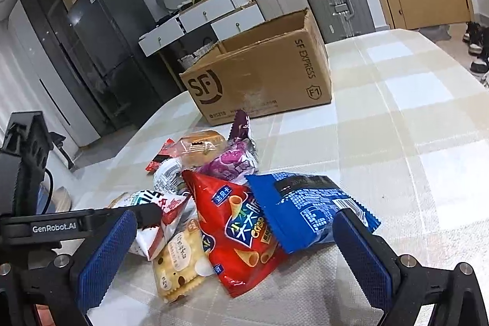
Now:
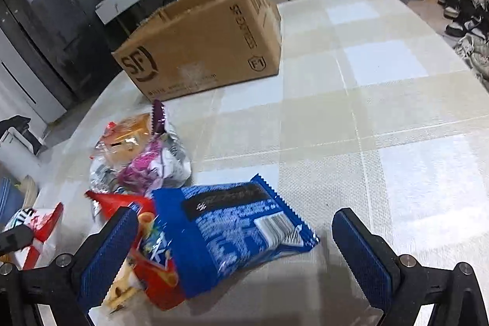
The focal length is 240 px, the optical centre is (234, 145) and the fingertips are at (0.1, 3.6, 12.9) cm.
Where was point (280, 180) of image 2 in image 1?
[342, 181]
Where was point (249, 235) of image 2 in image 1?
[332, 208]
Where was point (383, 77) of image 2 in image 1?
[419, 101]
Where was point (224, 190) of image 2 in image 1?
[306, 177]
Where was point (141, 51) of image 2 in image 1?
[210, 74]
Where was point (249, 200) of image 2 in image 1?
[325, 186]
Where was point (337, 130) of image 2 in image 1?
[384, 142]
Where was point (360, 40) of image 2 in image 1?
[397, 73]
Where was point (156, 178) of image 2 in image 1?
[245, 170]
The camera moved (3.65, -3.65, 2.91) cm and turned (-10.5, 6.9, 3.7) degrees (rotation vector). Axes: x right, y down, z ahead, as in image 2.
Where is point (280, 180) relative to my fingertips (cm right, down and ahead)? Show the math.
Same point in image 1: (342, 181)
Lens distortion: small
Corrected for the turn = (342, 181) rotated by (10.5, -6.9, -3.7) degrees = (309, 130)
Disparity in y = 130 - 180 = -50 px
Pixels from centre = 130 - 145 = -15 px
Depth = (focal length × move down - pixels from centre × move ahead) / disparity = (240 × (-3.65) - (-15) × 2.91) / (-50) = (-876 - (-43.65)) / (-50) = -832.35 / (-50) = 16.6 cm
Right of the camera = (x - centre x) × depth / focal length = (280 - 234) × 16.6 / 240 = 3.2 cm
Down from the camera = (y - centre y) × depth / focal length = (180 - 145) × 16.6 / 240 = 2.4 cm
From the fingertips = (right, down, depth) - fingertips = (3.2, 2.4, 16.6) - (0.1, 3.6, 12.9) = (3.1, -1.2, 3.7) cm
Between the fingers? no
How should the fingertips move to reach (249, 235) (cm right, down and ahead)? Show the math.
Same point in image 1: (332, 208)
Lens distortion: noticeable, but triangulation still works here
Corrected for the turn = (332, 208) rotated by (10.5, -6.9, -3.7) degrees = (300, 156)
Disparity in y = 156 - 235 = -79 px
Pixels from centre = 156 - 145 = 11 px
Depth = (focal length × move down - pixels from centre × move ahead) / disparity = (240 × (-3.65) - 11 × 2.91) / (-79) = (-876 - 32.01) / (-79) = -908.01 / (-79) = 11.5 cm
Right of the camera ≈ 0.8 cm
Down from the camera ≈ 4.6 cm
From the fingertips = (right, down, depth) - fingertips = (0.8, 4.6, 11.5) - (0.1, 3.6, 12.9) = (0.7, 1.0, -1.4) cm
Between the fingers? yes
